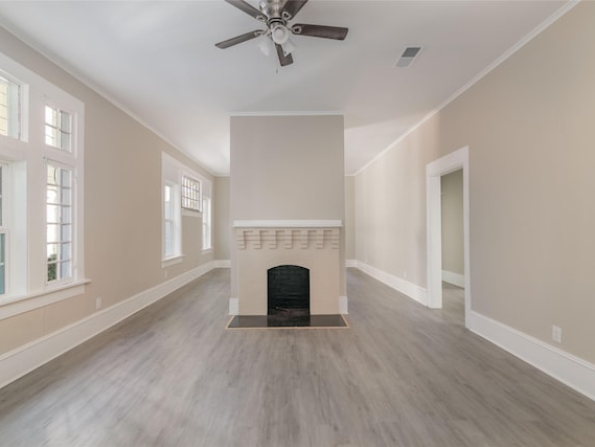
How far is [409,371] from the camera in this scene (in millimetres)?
2554

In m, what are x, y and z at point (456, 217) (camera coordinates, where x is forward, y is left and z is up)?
(6.34, -3.43, 0.14)

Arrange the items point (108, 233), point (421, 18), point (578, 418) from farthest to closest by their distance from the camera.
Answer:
point (108, 233)
point (421, 18)
point (578, 418)

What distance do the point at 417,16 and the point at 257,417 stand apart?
3196 millimetres

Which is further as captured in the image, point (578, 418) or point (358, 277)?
point (358, 277)

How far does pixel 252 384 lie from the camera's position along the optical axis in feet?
7.59

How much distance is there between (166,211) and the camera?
5.87 meters

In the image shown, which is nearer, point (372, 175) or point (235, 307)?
point (235, 307)

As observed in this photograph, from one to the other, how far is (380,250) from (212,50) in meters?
5.35

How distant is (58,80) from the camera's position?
9.31 ft

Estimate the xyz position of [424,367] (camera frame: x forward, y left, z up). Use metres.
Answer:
(2.61, -1.13, -1.29)

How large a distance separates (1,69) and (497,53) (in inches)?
173

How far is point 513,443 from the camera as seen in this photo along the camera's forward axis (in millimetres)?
1705

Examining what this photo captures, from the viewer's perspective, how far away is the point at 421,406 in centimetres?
205

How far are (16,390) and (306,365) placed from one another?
7.55 feet

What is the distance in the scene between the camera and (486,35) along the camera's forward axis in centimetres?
257

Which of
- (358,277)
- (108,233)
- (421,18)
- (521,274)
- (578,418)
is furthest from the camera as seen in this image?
(358,277)

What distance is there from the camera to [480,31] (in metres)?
2.53

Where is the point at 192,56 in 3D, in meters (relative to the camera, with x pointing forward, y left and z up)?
(2.76, 1.01, 1.61)

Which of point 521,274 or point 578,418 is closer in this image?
point 578,418

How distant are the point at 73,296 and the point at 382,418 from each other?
3155 millimetres

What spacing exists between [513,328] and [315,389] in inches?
82.2

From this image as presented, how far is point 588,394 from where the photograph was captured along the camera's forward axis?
84.8 inches
